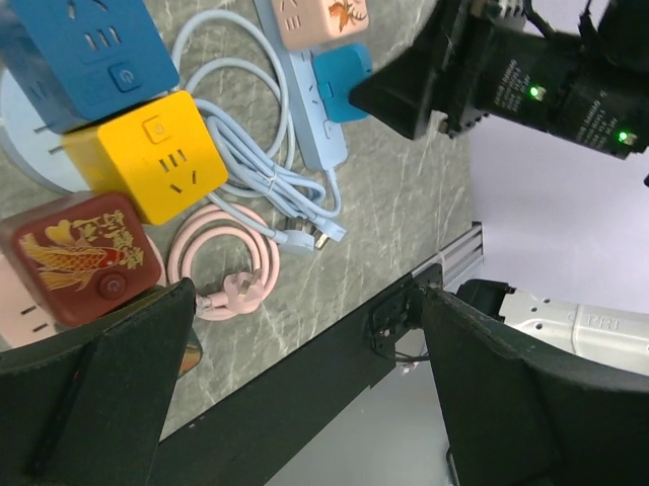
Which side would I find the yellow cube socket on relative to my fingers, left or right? left
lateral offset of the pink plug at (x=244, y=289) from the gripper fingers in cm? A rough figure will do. 6 to the left
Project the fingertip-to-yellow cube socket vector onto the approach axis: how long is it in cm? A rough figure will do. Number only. 9
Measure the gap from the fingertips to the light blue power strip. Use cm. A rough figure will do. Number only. 28
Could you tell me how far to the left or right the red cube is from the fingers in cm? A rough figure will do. 11 to the left
